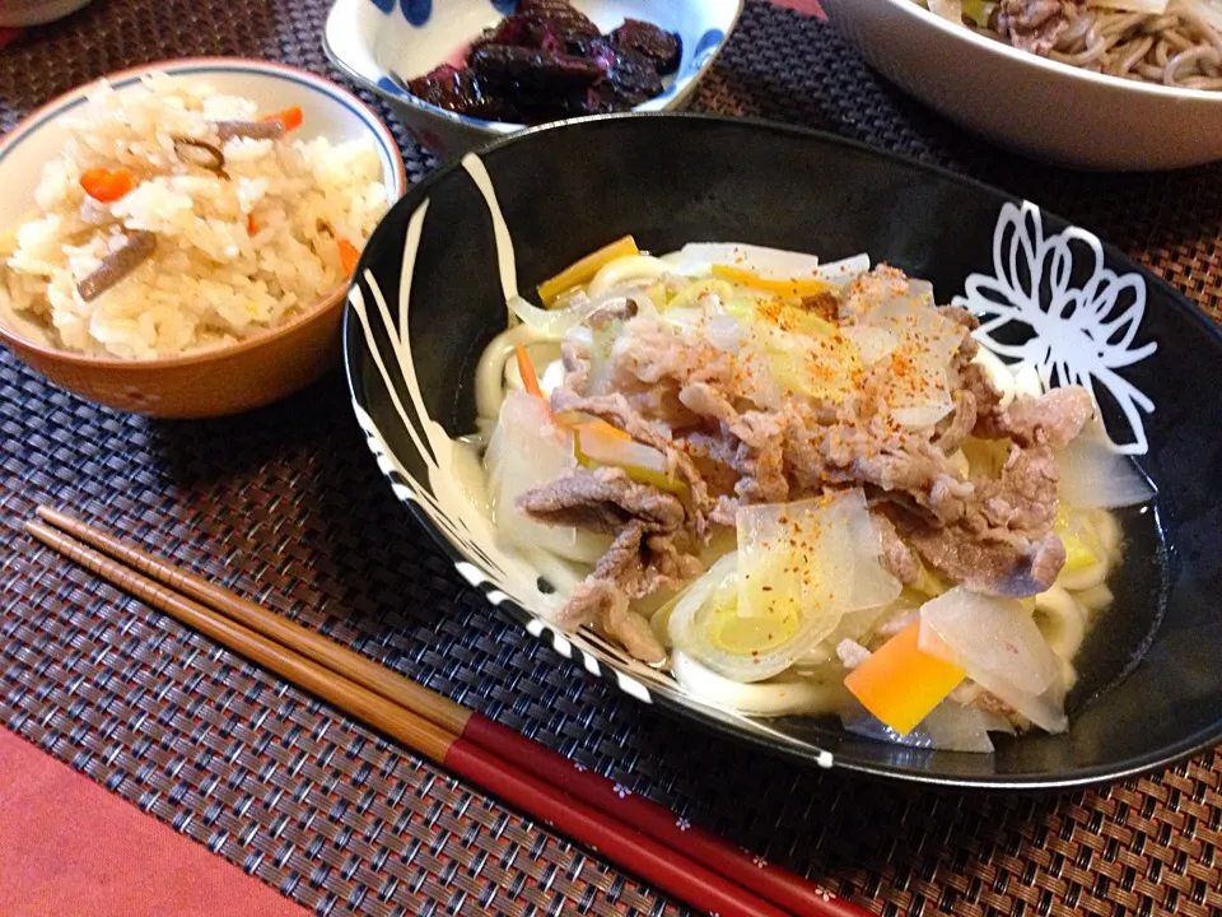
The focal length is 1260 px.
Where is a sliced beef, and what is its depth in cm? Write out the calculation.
Location: (625, 555)
Edge pixels: (589, 471), (656, 660)
Size in pixels = √((656 - 589)² + (660 - 471)²) = 201 px
True size ≈ 4.8 cm
Depth = focal length × true size / size in pixels = 1260 × 4.8 / 201 = 30.1 cm
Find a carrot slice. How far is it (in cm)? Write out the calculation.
Location: (903, 680)
Edge pixels: (853, 694), (957, 666)
Size in pixels = √((957 - 853)² + (694 - 666)²) = 108 px
True size ≈ 2.5 cm
Depth = focal length × true size / size in pixels = 1260 × 2.5 / 108 = 29.2 cm
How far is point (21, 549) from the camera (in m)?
0.340
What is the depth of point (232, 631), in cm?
31.7
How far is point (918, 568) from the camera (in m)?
0.308
